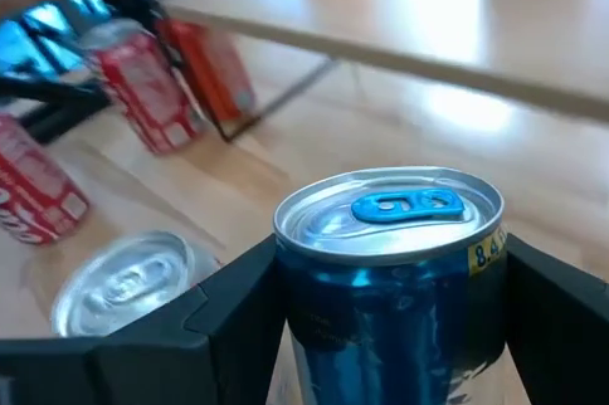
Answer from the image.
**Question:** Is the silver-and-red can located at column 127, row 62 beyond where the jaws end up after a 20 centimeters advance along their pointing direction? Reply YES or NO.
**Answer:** YES.

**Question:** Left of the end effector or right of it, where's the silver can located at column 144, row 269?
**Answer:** left

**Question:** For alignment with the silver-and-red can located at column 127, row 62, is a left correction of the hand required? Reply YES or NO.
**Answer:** YES.

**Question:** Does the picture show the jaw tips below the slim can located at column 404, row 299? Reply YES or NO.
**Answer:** NO.

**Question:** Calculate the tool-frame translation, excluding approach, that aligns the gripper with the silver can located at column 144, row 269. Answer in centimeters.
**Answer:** 9.9 left, 3.3 down

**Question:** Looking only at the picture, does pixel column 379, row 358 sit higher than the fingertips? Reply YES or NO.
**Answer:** NO.

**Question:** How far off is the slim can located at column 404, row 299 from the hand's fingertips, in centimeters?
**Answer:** 3.5

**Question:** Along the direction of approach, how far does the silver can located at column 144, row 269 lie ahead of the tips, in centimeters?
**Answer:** 4.7

